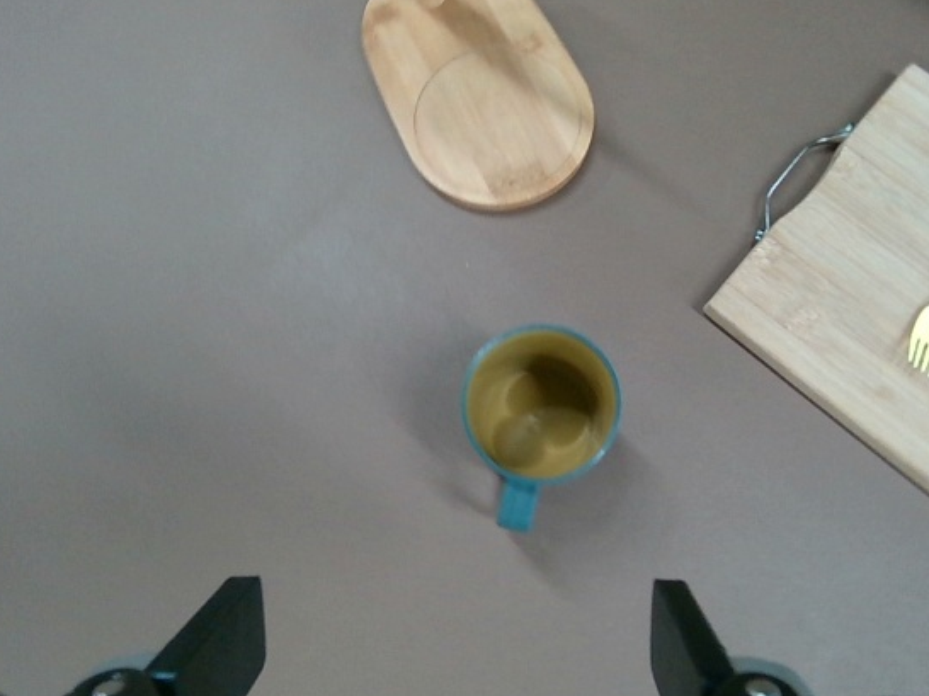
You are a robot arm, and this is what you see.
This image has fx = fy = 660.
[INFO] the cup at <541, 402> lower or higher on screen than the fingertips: Higher
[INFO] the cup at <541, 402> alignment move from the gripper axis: Right: 3.8 centimetres, then up: 1.6 centimetres
